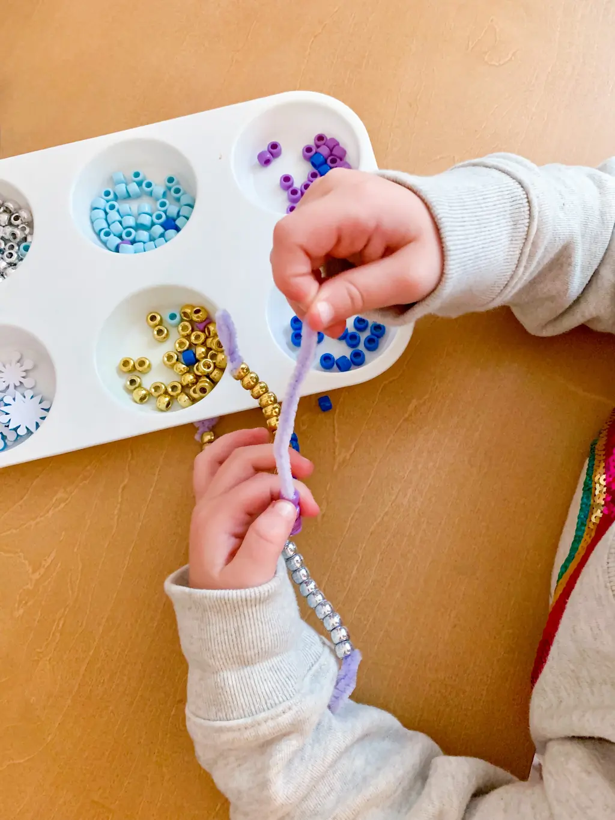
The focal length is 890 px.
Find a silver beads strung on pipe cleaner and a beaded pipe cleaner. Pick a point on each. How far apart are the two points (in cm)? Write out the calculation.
Silver beads strung on pipe cleaner: at (318, 600), depth ≈ 38.9 cm
Beaded pipe cleaner: at (291, 494), depth ≈ 37.5 cm
Gap across the image ≈ 4.9 cm
Depth gap = 38.9 − 37.5 = 1.4 cm
Total distance = √(gap across the image² + depth gap²) = √(4.9² + 1.4²) = 5.1 cm
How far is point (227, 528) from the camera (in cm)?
38.0
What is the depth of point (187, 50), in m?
0.519
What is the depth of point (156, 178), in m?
0.496
